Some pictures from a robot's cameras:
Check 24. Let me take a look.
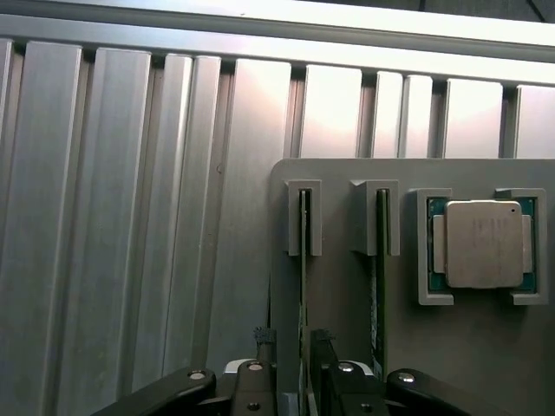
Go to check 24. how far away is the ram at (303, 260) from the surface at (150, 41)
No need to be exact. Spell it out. six inches
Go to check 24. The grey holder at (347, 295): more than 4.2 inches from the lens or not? yes
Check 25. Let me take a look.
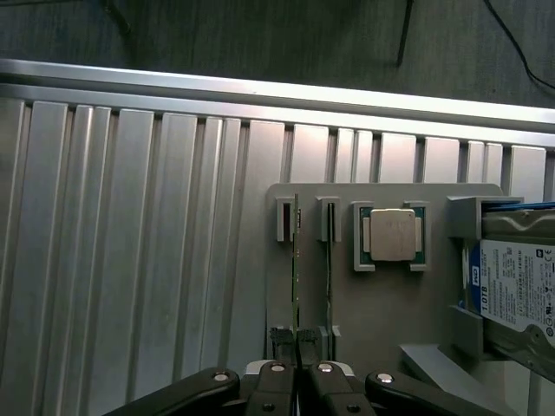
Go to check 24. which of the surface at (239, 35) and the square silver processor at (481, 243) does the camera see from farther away the surface at (239, 35)
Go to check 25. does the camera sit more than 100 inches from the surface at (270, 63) no
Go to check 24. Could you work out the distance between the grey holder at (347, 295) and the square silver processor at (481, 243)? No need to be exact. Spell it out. three inches
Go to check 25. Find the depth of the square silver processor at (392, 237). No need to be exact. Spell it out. eleven inches
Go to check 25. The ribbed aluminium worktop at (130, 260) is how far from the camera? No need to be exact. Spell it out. twelve inches
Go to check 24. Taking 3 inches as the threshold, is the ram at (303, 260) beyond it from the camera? yes
